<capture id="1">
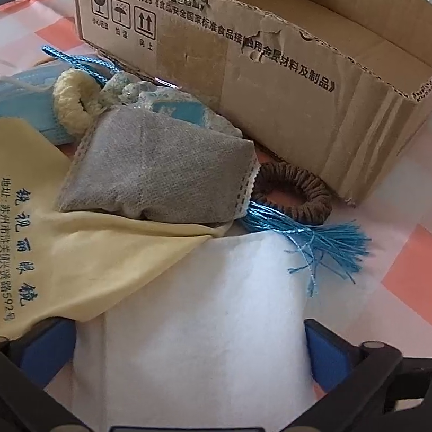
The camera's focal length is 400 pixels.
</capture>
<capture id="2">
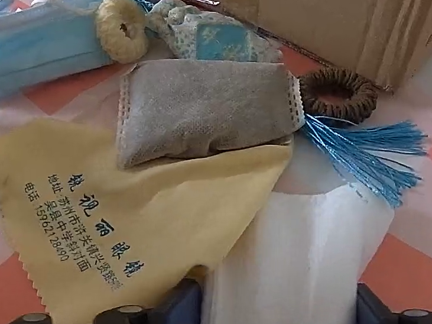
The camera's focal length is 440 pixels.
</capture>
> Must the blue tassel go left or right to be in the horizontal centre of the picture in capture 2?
left
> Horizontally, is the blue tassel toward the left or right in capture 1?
right
